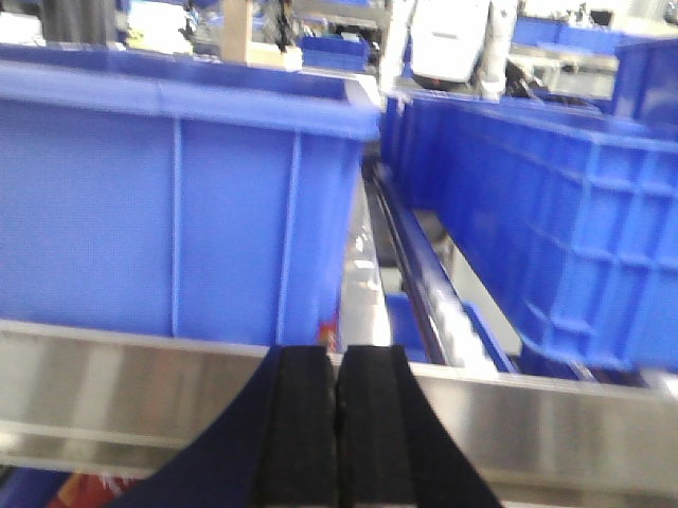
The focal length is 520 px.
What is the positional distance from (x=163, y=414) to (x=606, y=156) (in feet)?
1.07

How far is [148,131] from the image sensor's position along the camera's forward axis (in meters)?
0.29

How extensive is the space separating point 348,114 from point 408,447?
8.85 inches

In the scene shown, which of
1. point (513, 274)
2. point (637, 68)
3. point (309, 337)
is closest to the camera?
point (309, 337)

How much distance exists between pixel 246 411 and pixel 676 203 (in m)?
0.36

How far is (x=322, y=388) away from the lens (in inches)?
3.86

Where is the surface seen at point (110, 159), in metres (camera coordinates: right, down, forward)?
(-0.122, -0.040, 0.297)

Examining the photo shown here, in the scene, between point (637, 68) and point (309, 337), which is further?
point (637, 68)

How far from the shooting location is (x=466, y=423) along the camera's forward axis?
327mm

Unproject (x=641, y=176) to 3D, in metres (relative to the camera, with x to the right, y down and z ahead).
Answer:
(0.204, -0.035, 0.341)

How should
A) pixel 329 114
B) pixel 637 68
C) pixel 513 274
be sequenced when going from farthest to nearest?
pixel 637 68 > pixel 513 274 > pixel 329 114

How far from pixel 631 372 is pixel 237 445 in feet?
1.28

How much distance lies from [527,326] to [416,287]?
124 mm

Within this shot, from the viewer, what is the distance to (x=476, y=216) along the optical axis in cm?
56.9

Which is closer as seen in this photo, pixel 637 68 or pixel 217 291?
pixel 217 291

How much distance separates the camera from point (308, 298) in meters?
0.33

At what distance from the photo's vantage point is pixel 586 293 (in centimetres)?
37.3

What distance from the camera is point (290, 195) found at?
30.5 centimetres

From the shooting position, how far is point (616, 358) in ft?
1.26

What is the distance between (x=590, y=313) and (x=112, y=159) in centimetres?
33.5

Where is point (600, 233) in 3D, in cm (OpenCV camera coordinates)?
(18.6, 0.3, 35.8)

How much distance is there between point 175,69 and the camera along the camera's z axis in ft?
2.14

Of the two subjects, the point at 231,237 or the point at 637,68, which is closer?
the point at 231,237
